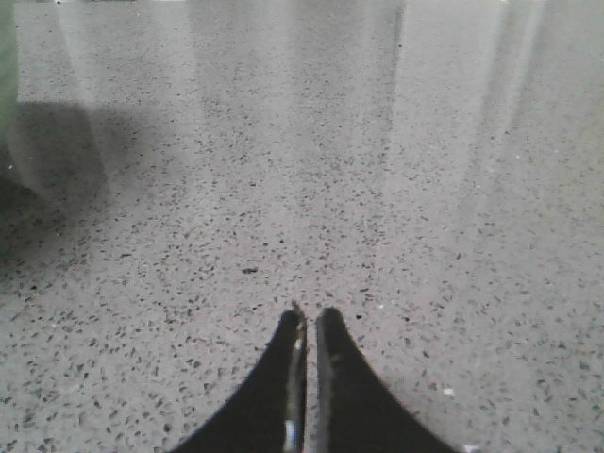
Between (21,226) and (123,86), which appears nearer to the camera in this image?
(21,226)

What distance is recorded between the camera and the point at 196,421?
13.8cm

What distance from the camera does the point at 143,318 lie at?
0.170 m

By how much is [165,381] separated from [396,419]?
0.100 metres

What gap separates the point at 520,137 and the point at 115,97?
27.7 cm

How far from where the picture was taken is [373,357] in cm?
15.6

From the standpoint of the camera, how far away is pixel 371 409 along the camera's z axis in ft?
0.240

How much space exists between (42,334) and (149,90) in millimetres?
231

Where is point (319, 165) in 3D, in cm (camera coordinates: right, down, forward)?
(0.8, -2.9, 26.0)

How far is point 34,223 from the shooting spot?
0.710ft

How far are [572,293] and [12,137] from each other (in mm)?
312

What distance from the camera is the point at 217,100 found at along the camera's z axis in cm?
33.4

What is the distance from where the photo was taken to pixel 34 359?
155 millimetres

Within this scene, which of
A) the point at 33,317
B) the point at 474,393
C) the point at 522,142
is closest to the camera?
the point at 474,393

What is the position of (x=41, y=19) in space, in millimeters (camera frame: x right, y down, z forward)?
(-290, -217, 512)

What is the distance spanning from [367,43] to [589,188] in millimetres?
268

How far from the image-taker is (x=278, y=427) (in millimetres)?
68

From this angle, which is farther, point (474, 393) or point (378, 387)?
point (474, 393)

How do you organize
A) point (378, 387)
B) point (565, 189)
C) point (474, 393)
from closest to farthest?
1. point (378, 387)
2. point (474, 393)
3. point (565, 189)

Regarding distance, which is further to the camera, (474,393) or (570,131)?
(570,131)

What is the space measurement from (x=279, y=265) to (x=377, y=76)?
23.3cm

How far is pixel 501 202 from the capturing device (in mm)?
231

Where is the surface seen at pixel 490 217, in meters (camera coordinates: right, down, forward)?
(0.088, 0.000, 0.221)
